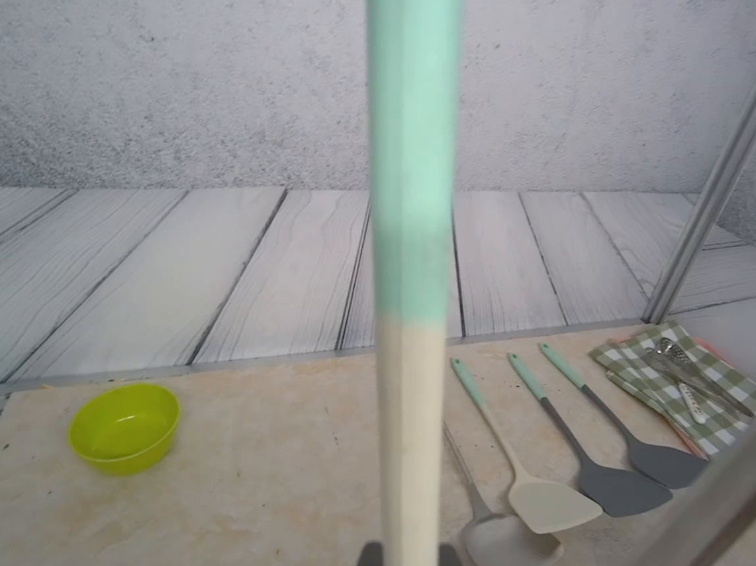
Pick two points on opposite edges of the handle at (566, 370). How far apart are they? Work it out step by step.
Physical span ≈ 9.6 cm
Endpoints: (539, 343), (583, 386)
Span in the image = √((583 - 539)² + (386 - 343)²) = 62 px
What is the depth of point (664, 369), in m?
0.75
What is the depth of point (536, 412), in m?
0.65
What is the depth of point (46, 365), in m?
0.55
